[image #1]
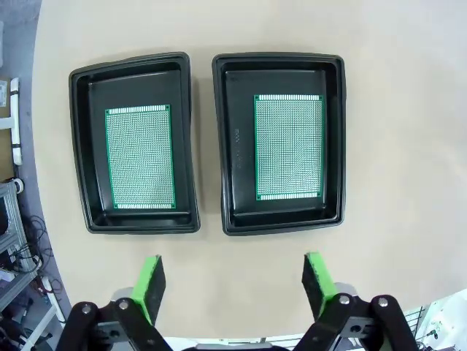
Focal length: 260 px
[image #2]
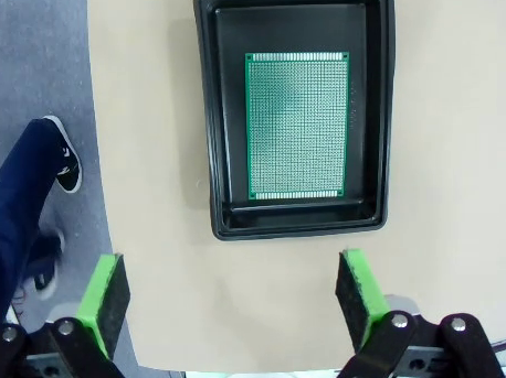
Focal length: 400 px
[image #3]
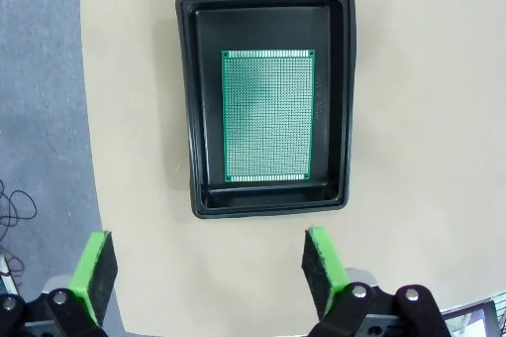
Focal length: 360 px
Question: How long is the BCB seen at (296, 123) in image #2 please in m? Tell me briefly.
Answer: Approximately 0.119 metres.

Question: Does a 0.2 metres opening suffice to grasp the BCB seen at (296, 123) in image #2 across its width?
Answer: Yes

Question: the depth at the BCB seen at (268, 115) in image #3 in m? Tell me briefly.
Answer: 0.309 metres, roughly.

